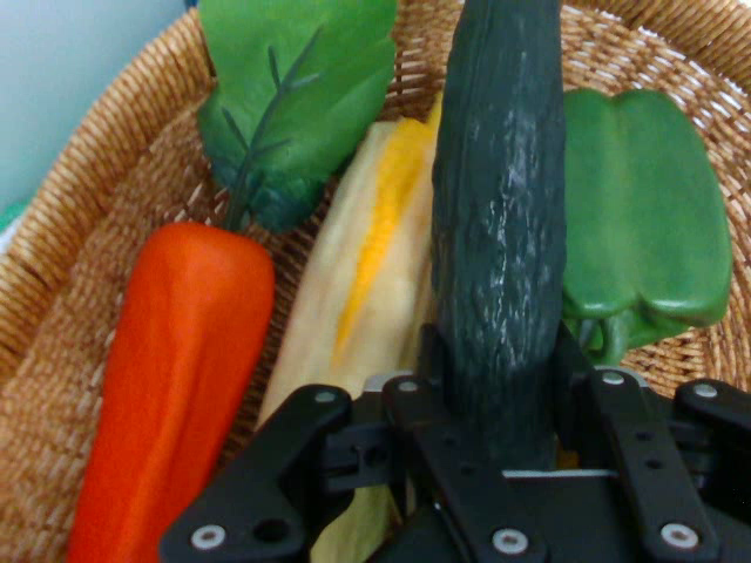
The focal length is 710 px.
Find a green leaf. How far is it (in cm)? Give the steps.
Location: (299, 100)
Edge pixels: (198, 114), (376, 116)
Span in the image = sqrt((376 - 198)^2 + (116 - 114)^2) = 178 px
Real span ≈ 5.6 cm
Depth = focal length * real span / span in the image = 710 * 5.6 / 178 = 22.3 cm
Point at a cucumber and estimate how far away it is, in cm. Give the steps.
Location: (498, 223)
Edge pixels: (432, 233), (565, 233)
Span in the image = 565 - 432 = 133 px
Real span ≈ 3.3 cm
Depth = focal length * real span / span in the image = 710 * 3.3 / 133 = 17.6 cm
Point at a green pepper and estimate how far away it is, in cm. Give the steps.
Location: (640, 223)
Edge pixels: (647, 90), (647, 344)
Span in the image = 344 - 90 = 254 px
Real span ≈ 8.0 cm
Depth = focal length * real span / span in the image = 710 * 8.0 / 254 = 22.4 cm
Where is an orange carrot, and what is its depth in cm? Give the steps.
Location: (176, 377)
Edge pixels: (103, 384), (232, 421)
Span in the image = sqrt((232 - 103)^2 + (421 - 384)^2) = 134 px
Real span ≈ 4.0 cm
Depth = focal length * real span / span in the image = 710 * 4.0 / 134 = 21.2 cm
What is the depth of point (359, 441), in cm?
14.4
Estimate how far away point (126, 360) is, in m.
0.21
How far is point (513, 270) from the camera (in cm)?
16.7
